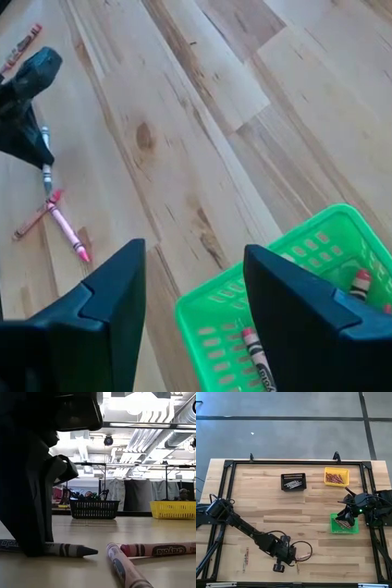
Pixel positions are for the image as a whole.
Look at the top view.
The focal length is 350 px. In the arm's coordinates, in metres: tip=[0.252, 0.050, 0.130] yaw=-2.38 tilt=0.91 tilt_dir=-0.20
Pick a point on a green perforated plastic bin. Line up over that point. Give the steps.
Green perforated plastic bin: at (339, 271)
Going straight down, the gripper lands at: (326, 290)
Error right in the picture ≈ 0.010 m
Error up in the picture ≈ 0.010 m
Picture right, in the arm's axes = (cos(yaw), sin(yaw)) = (cos(-2.38), sin(-2.38)) = (-0.724, -0.690)
Picture up, in the arm's axes = (-sin(yaw), cos(yaw)) = (0.690, -0.724)
Move = error right * picture right + error up * picture up = 0.010 * (-0.724, -0.690) + 0.010 * (0.690, -0.724) = (0.000, -0.014) m
New position = tip + move = (0.252, 0.050) + (0.000, -0.014) = (0.252, 0.036) m
Distance to move = sqrt(0.000^2 + (-0.014)^2) = 0.014 m
Lined up before the move (within 0.02 m)? 0.014 < 0.02, so yes
